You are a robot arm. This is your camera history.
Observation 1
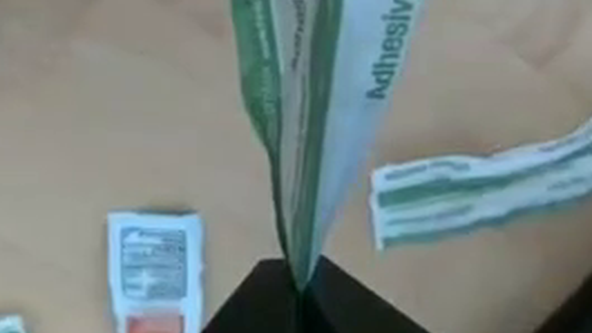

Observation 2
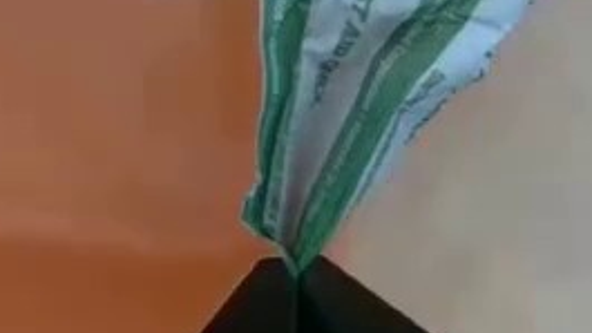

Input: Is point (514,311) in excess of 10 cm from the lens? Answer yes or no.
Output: yes
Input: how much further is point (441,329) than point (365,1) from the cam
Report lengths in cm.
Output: 13.6 cm
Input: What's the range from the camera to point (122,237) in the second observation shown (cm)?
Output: 24.0 cm
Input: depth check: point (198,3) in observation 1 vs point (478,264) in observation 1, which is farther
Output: point (478,264) in observation 1
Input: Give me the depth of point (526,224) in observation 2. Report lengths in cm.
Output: 24.0 cm
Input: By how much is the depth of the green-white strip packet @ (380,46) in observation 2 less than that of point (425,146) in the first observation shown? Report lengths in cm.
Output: 12.1 cm
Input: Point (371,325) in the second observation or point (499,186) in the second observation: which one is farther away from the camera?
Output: point (499,186) in the second observation
